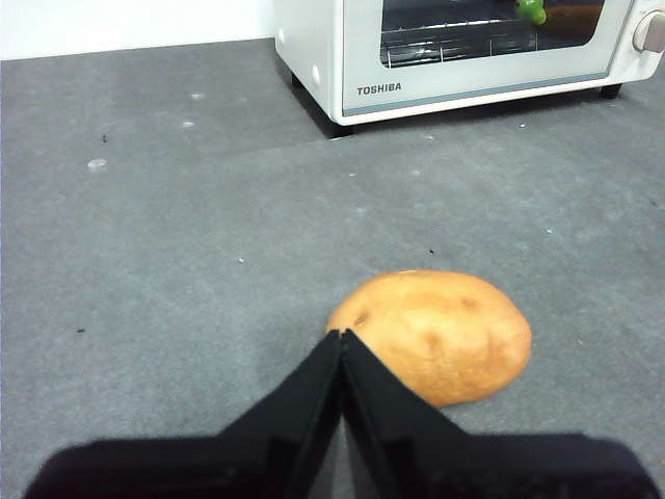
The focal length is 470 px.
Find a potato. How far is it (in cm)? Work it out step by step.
Location: (436, 335)
Endpoints: (370, 279), (512, 381)
Size in pixels = sqrt((512 - 370)^2 + (381 - 279)^2) = 175 px
Physical size ≈ 7.6 cm
Depth = focal length * physical size / size in pixels = 470 * 7.6 / 175 = 20.4 cm
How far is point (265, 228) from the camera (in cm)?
34.0
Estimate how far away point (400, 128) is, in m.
0.464
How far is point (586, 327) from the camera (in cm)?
27.0
